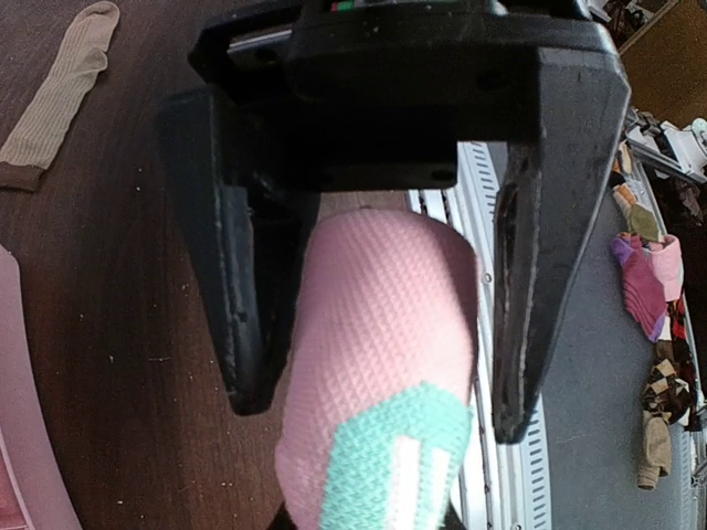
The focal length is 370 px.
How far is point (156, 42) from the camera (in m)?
0.364
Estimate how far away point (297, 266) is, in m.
0.112
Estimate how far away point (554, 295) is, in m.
0.064
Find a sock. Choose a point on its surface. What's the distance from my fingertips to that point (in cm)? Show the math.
Where the fingertips would meet: pixel (367, 468), depth: about 9.3 cm
Sock: pixel (377, 419), depth: about 5.6 cm
Forward = object depth - fingertip depth = 5.6 - 9.3 = -3.7 cm
Right of the fingertips: about 0.1 cm
Down from the fingertips: about -3.0 cm
Straight-line distance = sqrt(forward^2 + right^2 + down^2) = sqrt((-3.7)^2 + 0.1^2 + (-3.0)^2) = 4.8 cm
